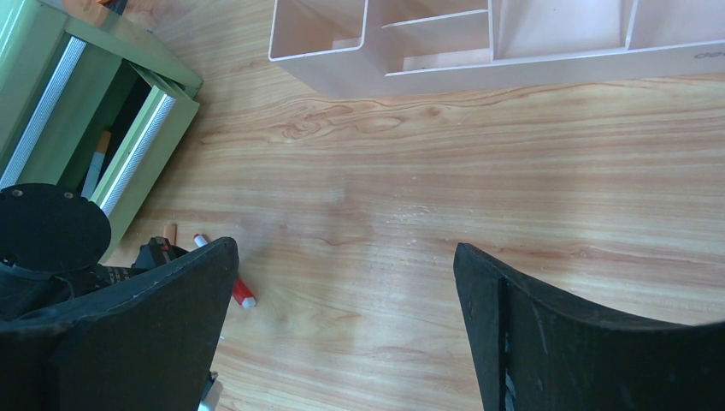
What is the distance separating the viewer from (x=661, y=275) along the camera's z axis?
236 mm

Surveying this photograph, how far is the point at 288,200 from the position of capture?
0.374m

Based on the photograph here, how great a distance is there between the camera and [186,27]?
0.478m

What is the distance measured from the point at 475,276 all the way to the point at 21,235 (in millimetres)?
221

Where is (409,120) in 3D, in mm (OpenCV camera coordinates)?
(46, -74, 326)

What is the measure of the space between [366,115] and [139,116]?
23.4cm

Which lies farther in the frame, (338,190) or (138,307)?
(338,190)

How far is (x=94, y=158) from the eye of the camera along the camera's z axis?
0.479 metres

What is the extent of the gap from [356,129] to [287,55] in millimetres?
90

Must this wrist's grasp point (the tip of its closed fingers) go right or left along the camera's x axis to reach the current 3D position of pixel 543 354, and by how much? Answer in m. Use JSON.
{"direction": "right", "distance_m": 0.044}

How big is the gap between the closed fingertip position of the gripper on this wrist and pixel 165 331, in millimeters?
72

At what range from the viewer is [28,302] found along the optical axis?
19.2 cm

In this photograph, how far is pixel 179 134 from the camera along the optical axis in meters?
0.421

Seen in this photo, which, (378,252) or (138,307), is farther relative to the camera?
(378,252)

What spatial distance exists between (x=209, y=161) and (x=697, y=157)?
1.449 feet

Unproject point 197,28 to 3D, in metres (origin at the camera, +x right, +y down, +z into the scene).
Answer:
(-0.208, -0.225, 0.469)

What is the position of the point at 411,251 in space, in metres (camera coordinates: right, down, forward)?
(0.045, 0.041, 0.312)

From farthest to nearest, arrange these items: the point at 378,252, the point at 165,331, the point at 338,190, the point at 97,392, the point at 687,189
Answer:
the point at 338,190, the point at 378,252, the point at 687,189, the point at 165,331, the point at 97,392

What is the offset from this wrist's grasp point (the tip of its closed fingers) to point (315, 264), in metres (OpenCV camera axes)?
(-0.035, 0.040, 0.202)

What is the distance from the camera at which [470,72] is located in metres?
0.272

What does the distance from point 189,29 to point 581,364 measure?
0.550m

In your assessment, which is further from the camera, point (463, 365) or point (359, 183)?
point (359, 183)

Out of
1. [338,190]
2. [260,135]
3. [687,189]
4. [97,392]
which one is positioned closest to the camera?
[97,392]

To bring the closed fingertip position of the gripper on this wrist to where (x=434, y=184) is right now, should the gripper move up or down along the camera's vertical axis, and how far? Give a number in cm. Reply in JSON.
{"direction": "up", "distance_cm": 3.4}

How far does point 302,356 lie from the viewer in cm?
34.6

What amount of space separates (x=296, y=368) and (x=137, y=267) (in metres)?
0.168

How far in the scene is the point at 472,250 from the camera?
12.7 cm
